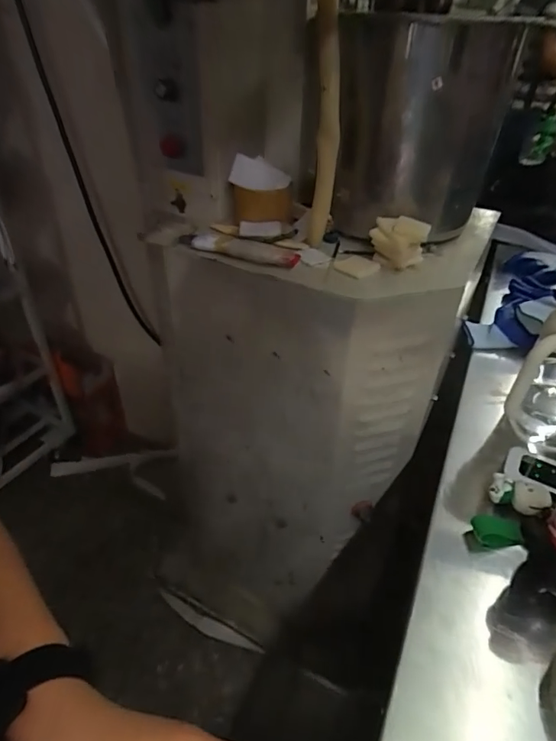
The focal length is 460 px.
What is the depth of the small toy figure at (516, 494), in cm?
50.2
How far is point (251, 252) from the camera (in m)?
0.59
